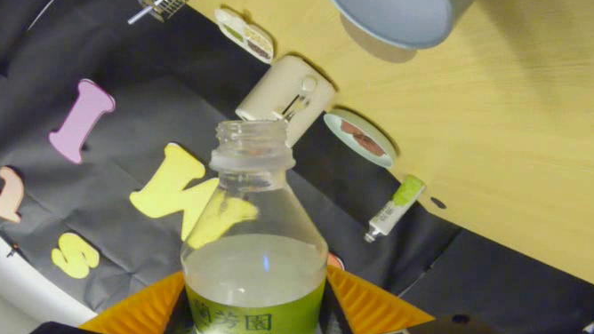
Which of point (112, 45) and point (443, 68) is at the greater distance from the camera? Point (112, 45)
For this image, determine the depth of point (372, 244). (Unit: mm) 978 mm
Camera distance of point (185, 21)? (Unit: mm) 687 mm
Range to point (22, 195)? (Unit: mm) 743 mm
Where along the depth axis is point (144, 123), counting from the camera? (Unit: mm) 762 mm
From the camera's point of view, is point (46, 84) more than 300 mm away? Return a boolean. True
